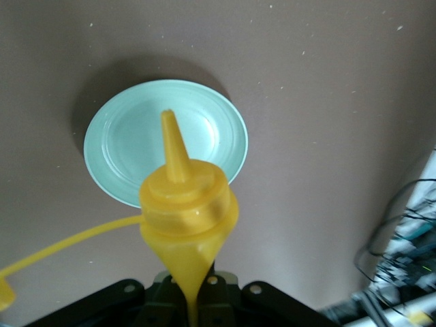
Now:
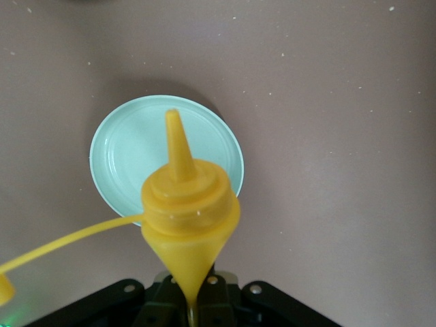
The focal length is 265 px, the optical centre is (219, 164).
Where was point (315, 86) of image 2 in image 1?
[320, 85]
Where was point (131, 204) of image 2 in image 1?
[121, 183]
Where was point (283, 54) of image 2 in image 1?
[303, 53]
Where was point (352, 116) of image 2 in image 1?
[340, 114]
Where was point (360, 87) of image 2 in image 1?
[353, 91]
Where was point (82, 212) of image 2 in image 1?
[57, 189]
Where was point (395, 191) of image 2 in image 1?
[349, 174]
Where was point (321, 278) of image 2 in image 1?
[275, 238]
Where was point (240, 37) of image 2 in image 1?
[270, 28]
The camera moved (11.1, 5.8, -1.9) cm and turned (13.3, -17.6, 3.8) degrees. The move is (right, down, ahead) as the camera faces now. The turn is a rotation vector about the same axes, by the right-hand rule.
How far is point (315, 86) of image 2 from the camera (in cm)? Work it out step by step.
In image 1: (320, 85)
Lens distortion: small
With the camera's turn undone = (320, 85) rotated by (-13.3, 17.6, -3.8) degrees = (417, 131)
Parallax in x = 417 - 315 = 102 px
Pixels from centre = 417 - 219 = 198 px
Depth = (focal length * move right - pixels from centre * move ahead) / parallax = (265 * 11.1 - 198 * (-1.9)) / 102 = (2941.5 - (-376.2)) / 102 = 3317.7 / 102 = 32.5 cm
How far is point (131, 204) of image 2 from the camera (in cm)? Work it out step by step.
In image 1: (121, 183)
Lens distortion: small
With the camera's turn undone = (121, 183) rotated by (-13.3, 17.6, -3.8) degrees = (208, 248)
Parallax in x = 208 - 131 = 77 px
Pixels from centre = 208 - 219 = -11 px
Depth = (focal length * move right - pixels from centre * move ahead) / parallax = (265 * 11.1 - (-11) * (-1.9)) / 77 = (2941.5 - 20.9) / 77 = 2920.6 / 77 = 37.9 cm
